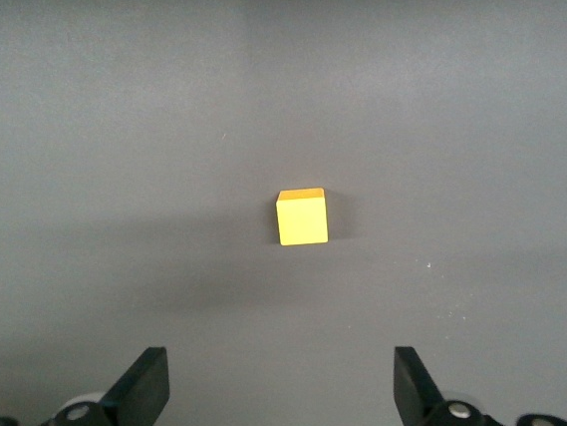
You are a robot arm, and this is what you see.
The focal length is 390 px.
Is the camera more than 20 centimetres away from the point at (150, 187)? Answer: Yes
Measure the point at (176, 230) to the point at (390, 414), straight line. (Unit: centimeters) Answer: 38.3 centimetres
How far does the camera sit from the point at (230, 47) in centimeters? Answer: 41.3 centimetres
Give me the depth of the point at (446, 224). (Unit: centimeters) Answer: 44.8 centimetres
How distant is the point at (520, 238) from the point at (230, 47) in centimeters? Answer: 39.9 centimetres
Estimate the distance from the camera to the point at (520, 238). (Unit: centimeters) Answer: 44.7 centimetres
